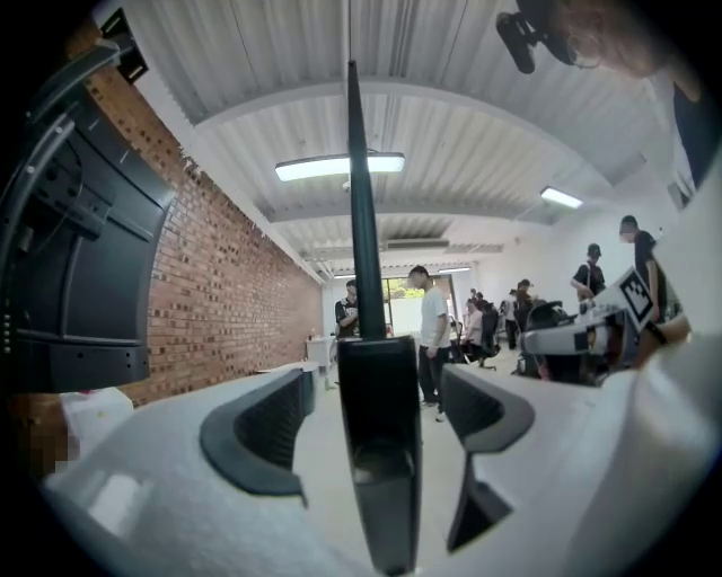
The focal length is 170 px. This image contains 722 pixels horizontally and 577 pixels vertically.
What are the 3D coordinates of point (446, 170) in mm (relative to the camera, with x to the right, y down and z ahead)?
(969, -1344, 1638)

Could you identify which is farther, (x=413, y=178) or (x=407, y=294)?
(x=407, y=294)

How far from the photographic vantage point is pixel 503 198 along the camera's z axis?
77.89 inches

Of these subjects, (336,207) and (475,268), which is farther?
(475,268)

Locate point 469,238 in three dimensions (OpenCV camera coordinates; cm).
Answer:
(229.0, -102.1, 322.1)

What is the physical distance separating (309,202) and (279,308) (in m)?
1.55

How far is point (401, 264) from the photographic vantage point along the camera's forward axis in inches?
150.76

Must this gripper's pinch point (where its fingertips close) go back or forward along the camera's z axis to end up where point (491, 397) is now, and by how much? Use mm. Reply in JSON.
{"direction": "back", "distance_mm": 52}

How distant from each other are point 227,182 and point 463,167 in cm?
247.2

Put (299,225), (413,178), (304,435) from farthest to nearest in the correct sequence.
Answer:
(299,225) > (413,178) > (304,435)

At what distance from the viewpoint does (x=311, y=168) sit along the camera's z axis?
1.17 m

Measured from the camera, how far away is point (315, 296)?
4.07m

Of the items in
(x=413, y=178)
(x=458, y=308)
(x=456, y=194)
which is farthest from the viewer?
(x=458, y=308)

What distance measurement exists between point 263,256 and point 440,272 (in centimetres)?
370.6

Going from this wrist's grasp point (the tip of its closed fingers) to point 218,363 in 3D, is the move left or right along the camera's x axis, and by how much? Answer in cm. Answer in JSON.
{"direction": "left", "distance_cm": 120.0}

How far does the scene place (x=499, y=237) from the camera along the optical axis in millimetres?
3112

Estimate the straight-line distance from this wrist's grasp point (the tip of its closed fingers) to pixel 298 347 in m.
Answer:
3.23

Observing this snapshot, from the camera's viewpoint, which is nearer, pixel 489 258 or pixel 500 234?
pixel 500 234

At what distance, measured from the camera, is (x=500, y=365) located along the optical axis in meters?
2.01

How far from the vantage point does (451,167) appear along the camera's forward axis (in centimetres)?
157.9

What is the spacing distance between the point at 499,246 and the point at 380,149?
152.40 inches

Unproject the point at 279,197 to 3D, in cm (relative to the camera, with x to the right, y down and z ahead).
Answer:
(-106.7, -113.0, 190.4)

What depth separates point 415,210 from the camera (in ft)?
7.13

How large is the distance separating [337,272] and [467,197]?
286.3 centimetres

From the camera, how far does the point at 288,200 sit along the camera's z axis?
6.471 feet

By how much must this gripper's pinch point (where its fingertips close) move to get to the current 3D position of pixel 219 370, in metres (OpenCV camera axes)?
(-1.197, 0.649, 0.967)

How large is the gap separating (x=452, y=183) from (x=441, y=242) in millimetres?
1303
